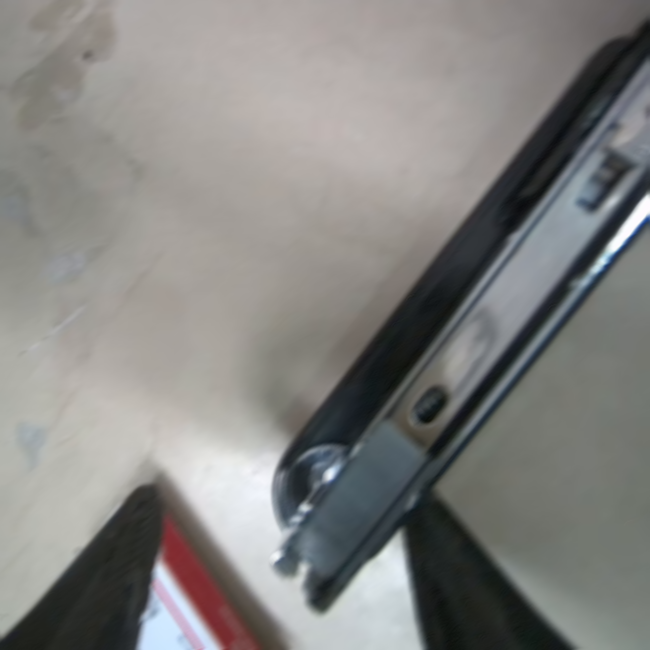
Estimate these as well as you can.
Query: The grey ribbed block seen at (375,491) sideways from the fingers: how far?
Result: 21 mm right
